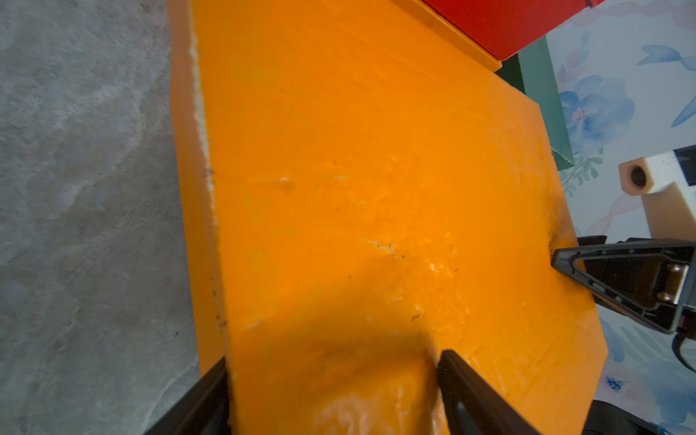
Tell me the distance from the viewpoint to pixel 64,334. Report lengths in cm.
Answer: ~13cm
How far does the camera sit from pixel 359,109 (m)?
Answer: ~0.09m
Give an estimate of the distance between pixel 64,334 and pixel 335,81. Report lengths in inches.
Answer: ~7in
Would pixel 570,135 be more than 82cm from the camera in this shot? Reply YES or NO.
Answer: NO
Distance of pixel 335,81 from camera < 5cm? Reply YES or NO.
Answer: NO
